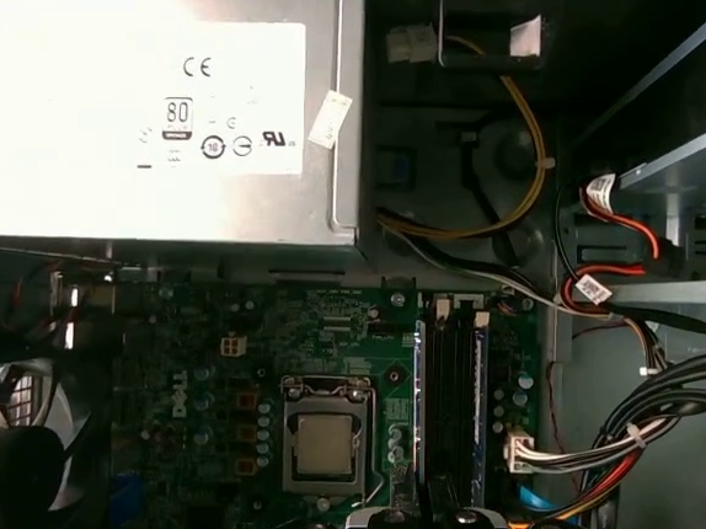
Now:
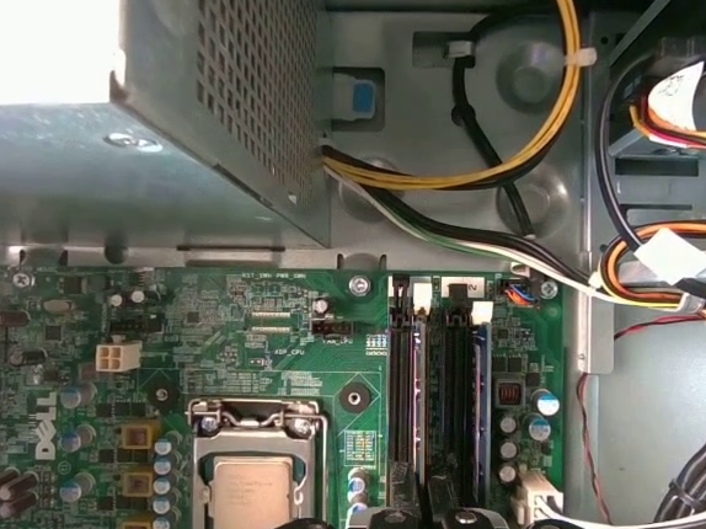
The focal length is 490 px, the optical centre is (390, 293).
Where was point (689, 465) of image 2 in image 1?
[611, 416]
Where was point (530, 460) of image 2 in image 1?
[513, 420]
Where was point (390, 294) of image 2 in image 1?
[420, 306]
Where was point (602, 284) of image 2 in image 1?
[561, 301]
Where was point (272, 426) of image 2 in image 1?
[338, 394]
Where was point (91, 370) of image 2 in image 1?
[213, 356]
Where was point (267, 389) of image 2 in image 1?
[334, 369]
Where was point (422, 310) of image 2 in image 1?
[442, 317]
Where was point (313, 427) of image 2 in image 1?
[365, 395]
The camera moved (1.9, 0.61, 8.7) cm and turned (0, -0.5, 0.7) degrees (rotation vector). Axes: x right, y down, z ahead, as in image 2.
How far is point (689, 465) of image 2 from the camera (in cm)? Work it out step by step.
Same point in image 1: (611, 416)
Lens distortion: small
Without the rotation = (611, 416) rotated by (0, 0.5, -0.7) degrees = (618, 414)
Shift in x = 618 − 689 = -71 px
Pixels from centre = 618 − 390 = 228 px
Depth = (focal length × move right − pixels from centre × move ahead) / shift = (490 × 1.9 − 228 × 8.7) / (-71) = (931 − 1983.6) / (-71) = -1052.6 / (-71) = 14.8 cm
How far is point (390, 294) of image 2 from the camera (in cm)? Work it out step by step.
Same point in image 1: (420, 306)
Lens distortion: small
Without the rotation = (420, 306) rotated by (0, 0.5, -0.7) degrees = (424, 306)
Shift in x = 424 − 390 = 34 px
Pixels from centre = 424 − 390 = 34 px
Depth = (focal length × move right − pixels from centre × move ahead) / shift = (490 × 1.9 − 34 × 8.7) / 34 = (931 − 295.8) / 34 = 635.2 / 34 = 18.7 cm
